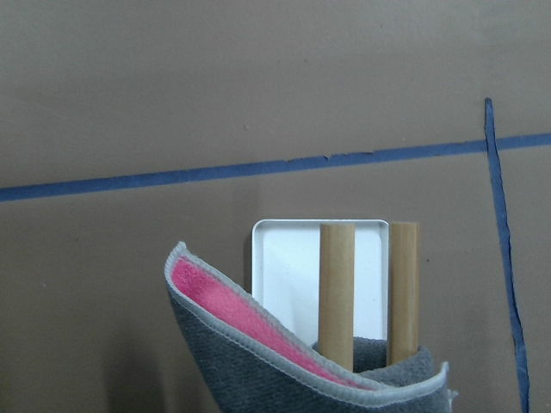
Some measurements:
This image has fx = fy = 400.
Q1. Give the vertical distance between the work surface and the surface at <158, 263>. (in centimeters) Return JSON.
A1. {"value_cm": 0.0}

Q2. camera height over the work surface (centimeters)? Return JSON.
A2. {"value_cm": 30.8}

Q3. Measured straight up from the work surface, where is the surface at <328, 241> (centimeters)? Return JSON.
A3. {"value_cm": 13.8}

